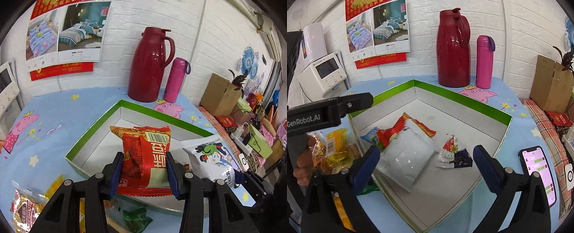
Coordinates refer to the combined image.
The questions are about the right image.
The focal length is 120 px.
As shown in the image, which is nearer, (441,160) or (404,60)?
(441,160)

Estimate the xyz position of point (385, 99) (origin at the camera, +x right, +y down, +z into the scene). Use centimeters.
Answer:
(-11.9, -4.5, 28.6)

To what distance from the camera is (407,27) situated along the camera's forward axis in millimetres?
389

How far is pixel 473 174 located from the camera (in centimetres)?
16.2

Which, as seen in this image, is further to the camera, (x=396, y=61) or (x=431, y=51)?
(x=396, y=61)

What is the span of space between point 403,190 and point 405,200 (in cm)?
1.9

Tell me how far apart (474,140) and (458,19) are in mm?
380

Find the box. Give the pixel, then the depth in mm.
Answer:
[485, 106], 196 mm

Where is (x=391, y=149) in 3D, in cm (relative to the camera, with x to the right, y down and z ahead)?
(-5.6, 4.9, 15.8)

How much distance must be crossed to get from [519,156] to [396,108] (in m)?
0.329

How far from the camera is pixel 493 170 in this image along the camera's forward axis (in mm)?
70

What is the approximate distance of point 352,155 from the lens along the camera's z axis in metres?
0.187

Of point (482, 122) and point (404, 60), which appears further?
point (404, 60)

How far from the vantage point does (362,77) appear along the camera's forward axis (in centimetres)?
61.5

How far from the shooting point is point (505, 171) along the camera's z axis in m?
0.065

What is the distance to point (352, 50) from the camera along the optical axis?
482mm

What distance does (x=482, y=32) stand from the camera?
0.365 meters

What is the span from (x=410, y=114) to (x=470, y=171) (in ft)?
0.675
